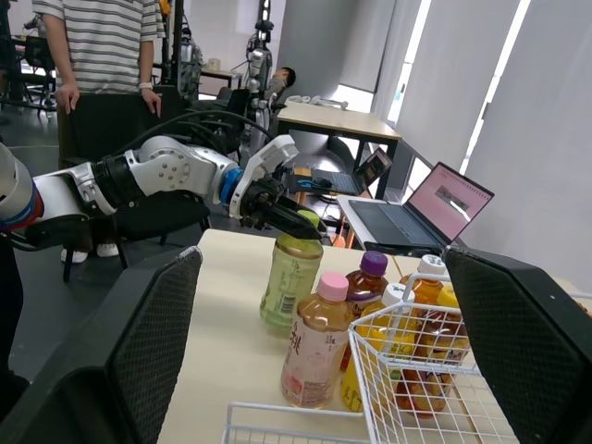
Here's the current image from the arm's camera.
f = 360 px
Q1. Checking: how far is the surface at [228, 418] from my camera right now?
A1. roughly 31 cm

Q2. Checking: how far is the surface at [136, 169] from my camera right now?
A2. roughly 40 cm

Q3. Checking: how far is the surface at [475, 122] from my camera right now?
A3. roughly 140 cm

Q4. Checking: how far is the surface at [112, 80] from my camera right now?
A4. roughly 144 cm

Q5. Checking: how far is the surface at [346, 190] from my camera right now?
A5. roughly 174 cm

